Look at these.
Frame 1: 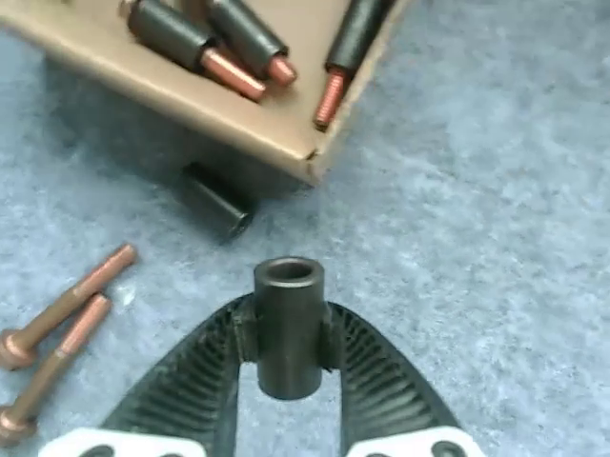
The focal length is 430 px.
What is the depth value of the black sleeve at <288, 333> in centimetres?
11.0 cm
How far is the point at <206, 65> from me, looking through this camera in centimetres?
19.0 cm
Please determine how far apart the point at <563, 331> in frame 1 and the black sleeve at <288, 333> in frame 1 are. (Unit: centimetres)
13.1 cm
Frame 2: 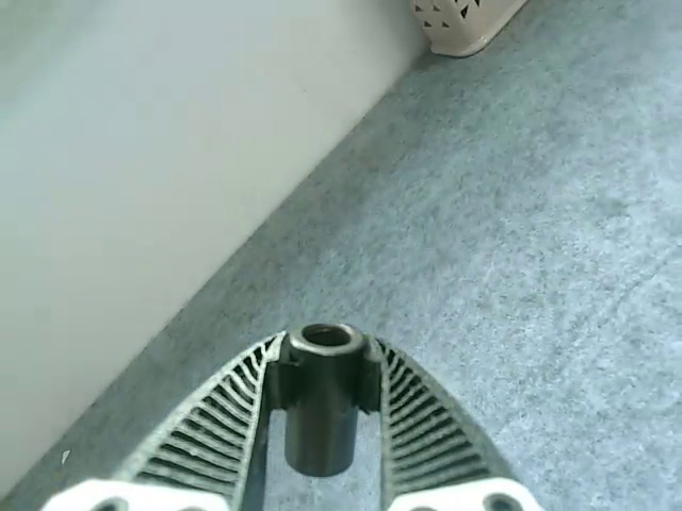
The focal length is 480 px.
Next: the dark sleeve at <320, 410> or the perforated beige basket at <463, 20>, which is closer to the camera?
the dark sleeve
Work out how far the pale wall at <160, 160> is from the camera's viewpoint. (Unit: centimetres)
39.0 cm
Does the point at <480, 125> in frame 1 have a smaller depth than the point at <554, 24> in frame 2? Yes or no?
yes
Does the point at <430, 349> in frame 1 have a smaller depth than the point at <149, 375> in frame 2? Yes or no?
yes
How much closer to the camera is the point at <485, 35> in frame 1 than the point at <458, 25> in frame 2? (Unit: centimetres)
20.7 cm
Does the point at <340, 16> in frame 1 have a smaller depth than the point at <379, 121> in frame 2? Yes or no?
yes
